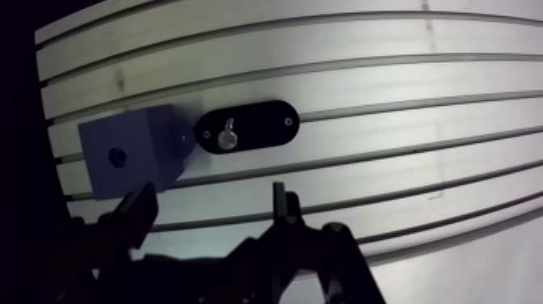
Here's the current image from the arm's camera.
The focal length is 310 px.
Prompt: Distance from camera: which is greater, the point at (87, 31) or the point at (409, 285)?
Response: the point at (409, 285)

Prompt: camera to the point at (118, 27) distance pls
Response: 0.292 metres

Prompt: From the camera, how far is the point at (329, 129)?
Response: 0.316 metres

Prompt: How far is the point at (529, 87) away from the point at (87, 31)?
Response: 0.562 metres

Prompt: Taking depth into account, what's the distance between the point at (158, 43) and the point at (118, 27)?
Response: 0.056 metres

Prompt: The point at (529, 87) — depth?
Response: 0.296 metres

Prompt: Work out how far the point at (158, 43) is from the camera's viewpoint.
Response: 0.298 metres

